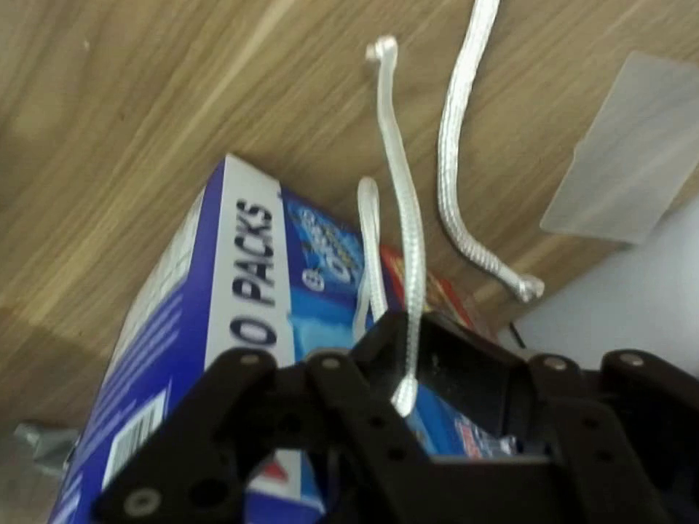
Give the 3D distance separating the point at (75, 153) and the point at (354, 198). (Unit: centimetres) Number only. 19.0
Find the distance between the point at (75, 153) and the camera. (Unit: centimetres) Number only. 33.8
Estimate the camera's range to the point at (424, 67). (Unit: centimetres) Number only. 33.7
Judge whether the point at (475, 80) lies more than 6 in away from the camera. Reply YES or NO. YES
